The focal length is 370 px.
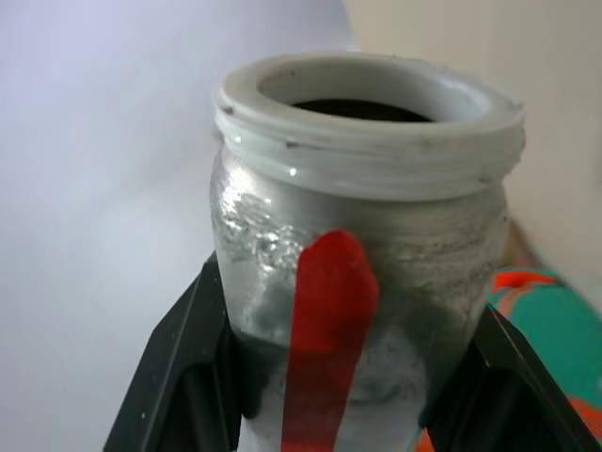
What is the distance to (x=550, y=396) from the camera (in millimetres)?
58

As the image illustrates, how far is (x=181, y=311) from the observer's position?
0.066m

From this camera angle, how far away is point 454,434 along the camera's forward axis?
0.065 metres

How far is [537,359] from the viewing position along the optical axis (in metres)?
0.062

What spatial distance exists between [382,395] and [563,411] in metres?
0.028

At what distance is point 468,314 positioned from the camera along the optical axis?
0.058m

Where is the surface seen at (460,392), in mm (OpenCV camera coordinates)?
(27, 28, 63)

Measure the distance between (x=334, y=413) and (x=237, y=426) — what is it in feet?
0.064

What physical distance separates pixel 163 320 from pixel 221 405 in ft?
0.058

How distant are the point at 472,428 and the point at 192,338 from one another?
0.050 m

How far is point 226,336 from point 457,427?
44 millimetres

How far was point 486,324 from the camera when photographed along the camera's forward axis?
65 millimetres

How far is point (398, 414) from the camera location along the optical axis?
0.063 metres

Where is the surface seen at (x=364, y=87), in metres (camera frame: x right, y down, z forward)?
(0.011, -0.024, 0.065)

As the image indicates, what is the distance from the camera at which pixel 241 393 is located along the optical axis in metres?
0.068

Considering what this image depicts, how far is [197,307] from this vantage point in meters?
0.065

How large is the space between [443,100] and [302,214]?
31 millimetres

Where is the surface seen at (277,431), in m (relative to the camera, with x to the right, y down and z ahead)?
(-0.004, 0.036, 0.065)
